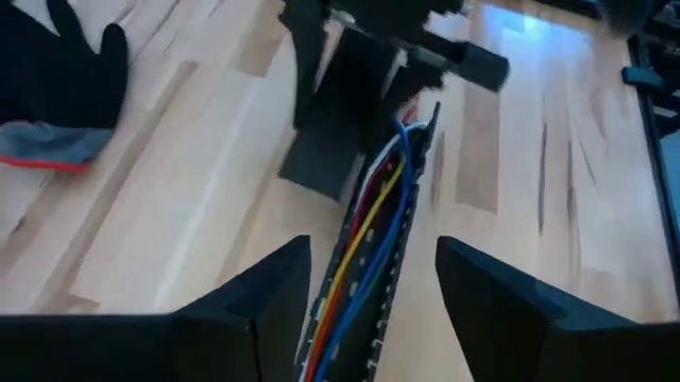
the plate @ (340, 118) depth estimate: 256 millimetres
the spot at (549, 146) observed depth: 381 millimetres
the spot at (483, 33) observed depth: 451 millimetres
